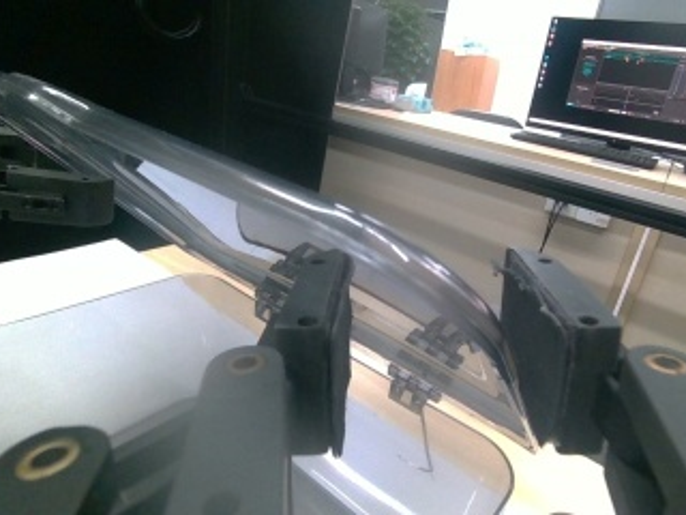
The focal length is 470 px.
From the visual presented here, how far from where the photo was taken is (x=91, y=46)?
1152 millimetres

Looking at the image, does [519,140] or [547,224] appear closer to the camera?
[547,224]

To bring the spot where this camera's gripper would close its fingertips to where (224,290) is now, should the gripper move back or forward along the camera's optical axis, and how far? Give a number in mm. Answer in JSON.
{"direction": "forward", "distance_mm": 199}

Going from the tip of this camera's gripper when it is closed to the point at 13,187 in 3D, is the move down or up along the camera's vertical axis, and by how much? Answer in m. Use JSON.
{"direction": "up", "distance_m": 0.036}

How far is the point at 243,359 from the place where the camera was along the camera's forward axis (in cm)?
7.2

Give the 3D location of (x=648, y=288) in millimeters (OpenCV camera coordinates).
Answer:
(814, 83, 1169)

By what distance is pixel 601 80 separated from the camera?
4.590 ft

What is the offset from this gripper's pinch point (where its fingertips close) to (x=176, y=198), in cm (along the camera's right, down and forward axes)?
(-8.9, -3.1, 9.3)

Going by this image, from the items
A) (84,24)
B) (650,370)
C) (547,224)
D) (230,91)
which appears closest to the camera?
(650,370)

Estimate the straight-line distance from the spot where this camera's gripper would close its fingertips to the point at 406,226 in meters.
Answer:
1.488

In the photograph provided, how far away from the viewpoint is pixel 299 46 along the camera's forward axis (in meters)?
1.262

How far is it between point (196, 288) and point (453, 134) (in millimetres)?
1189

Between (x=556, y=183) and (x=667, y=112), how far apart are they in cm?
72.6

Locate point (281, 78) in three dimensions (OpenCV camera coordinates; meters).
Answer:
(-0.169, -0.505, 1.330)

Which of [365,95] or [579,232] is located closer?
[579,232]

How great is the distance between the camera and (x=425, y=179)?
4.864 feet

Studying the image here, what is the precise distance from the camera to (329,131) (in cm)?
125.0

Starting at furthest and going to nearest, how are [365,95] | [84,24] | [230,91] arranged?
[365,95] → [230,91] → [84,24]

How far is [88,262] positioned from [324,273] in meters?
0.500

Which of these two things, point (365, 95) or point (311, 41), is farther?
point (365, 95)

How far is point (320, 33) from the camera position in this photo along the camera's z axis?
1210 millimetres

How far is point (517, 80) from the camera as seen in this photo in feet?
8.808

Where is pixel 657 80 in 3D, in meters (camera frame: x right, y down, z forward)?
(0.933, -0.527, 1.296)

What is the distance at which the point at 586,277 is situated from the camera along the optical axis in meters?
1.249

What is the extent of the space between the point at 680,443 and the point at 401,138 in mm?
1103

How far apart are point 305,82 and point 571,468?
116.9 cm

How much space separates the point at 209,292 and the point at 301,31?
1.120 m
